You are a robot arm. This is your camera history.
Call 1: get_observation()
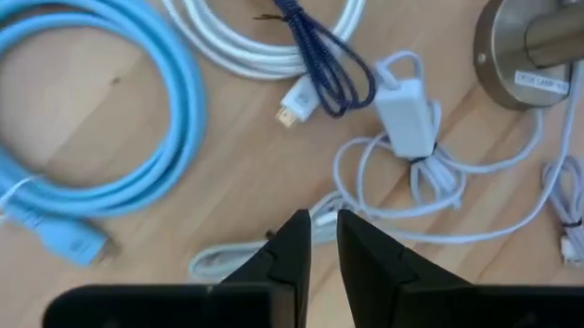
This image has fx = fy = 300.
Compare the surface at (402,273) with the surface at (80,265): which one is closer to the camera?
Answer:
Pretty sure it's the surface at (402,273).
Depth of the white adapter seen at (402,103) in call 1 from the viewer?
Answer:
About 6.6 inches from the camera.
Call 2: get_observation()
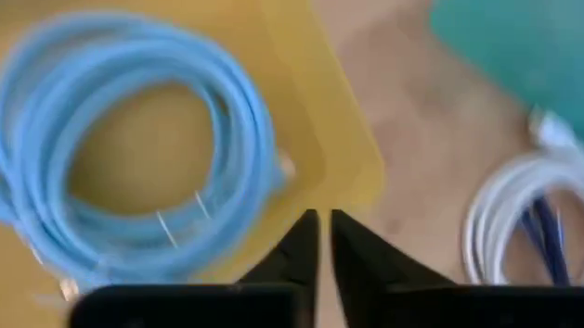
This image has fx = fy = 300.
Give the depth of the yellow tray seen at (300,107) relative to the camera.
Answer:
It's about 7.9 inches away.
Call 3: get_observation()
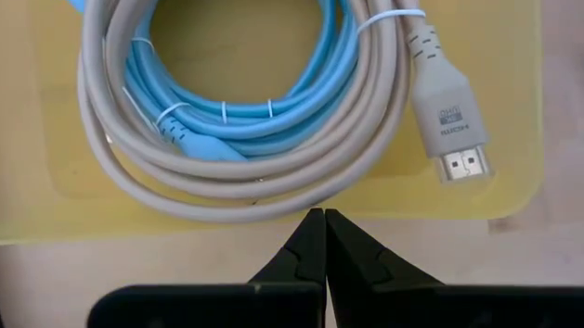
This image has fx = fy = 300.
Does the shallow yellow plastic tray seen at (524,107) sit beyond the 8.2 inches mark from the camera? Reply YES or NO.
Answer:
NO.
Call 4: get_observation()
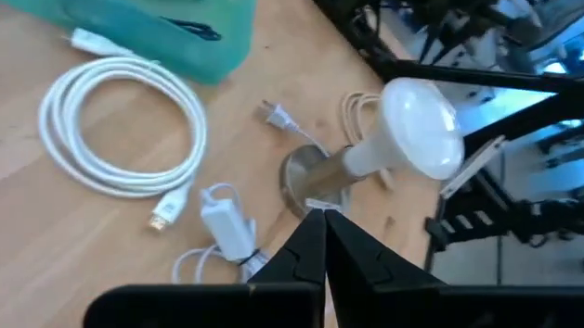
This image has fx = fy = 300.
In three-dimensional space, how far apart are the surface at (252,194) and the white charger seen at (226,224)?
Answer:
It's about 3.1 inches.
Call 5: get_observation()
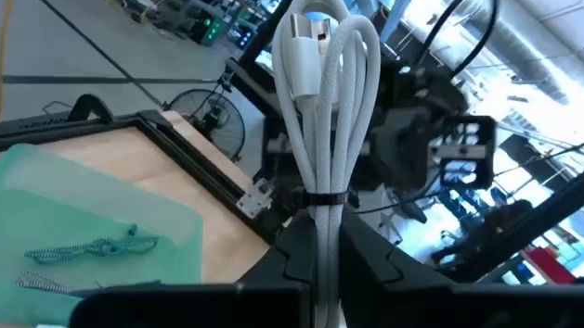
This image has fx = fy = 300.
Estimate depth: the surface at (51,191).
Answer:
I'd estimate 15.8 inches.
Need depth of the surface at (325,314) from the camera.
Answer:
Estimated at 3.3 inches.
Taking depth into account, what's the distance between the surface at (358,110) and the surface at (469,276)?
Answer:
I get 25.0 inches.
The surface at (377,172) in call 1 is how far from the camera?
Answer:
8.7 inches.
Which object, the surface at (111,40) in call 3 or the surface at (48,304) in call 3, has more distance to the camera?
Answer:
The surface at (48,304) in call 3, it's more distant.
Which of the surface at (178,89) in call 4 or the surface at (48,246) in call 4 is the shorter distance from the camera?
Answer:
The nearer one is the surface at (48,246) in call 4.
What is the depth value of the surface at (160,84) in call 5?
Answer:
About 113.5 inches from the camera.
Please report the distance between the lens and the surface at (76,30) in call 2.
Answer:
It's roughly 6.3 inches from the lens.
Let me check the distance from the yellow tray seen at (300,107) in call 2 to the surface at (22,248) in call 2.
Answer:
~7.4 inches
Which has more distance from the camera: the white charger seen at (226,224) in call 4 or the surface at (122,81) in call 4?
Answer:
That would be the surface at (122,81) in call 4.
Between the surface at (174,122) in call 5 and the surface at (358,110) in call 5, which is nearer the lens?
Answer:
The surface at (358,110) in call 5, I think.
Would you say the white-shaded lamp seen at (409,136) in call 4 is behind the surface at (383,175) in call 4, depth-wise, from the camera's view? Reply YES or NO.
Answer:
NO.
